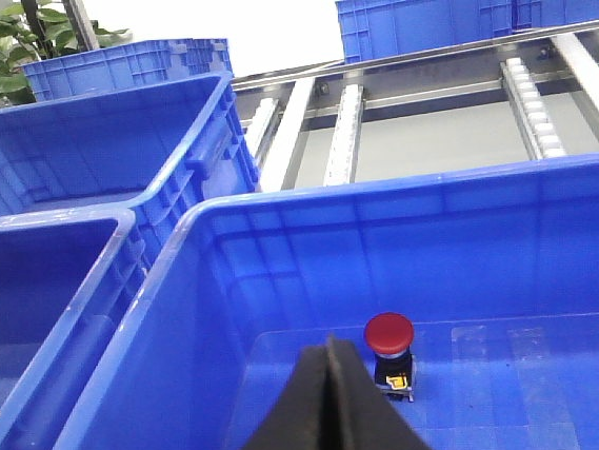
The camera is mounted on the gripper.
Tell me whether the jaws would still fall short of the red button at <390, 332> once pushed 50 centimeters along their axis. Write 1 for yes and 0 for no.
0

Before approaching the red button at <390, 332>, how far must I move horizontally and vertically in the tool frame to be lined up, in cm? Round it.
5 centimeters to the right, 14 centimeters down

